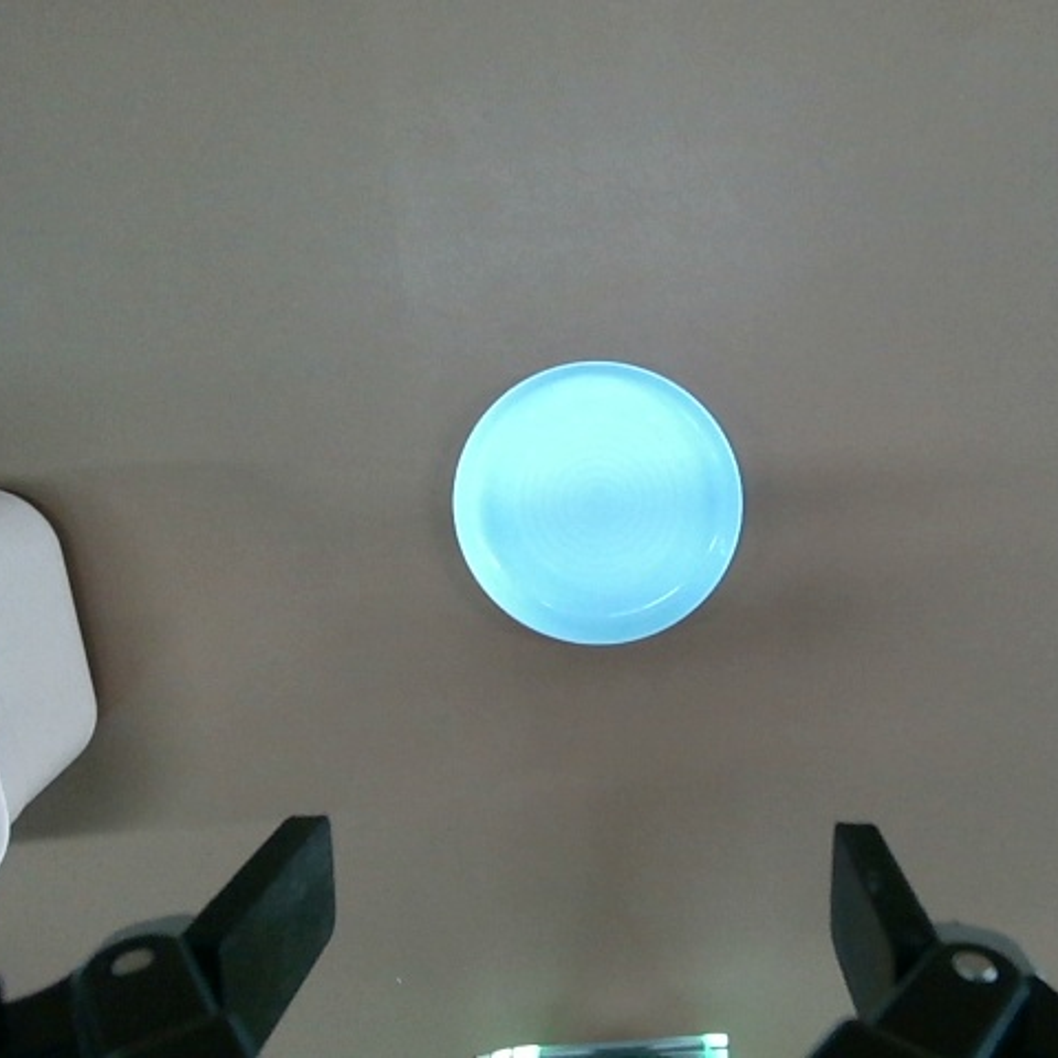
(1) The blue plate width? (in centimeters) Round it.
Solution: 19 centimetres
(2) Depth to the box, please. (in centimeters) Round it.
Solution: 47 centimetres
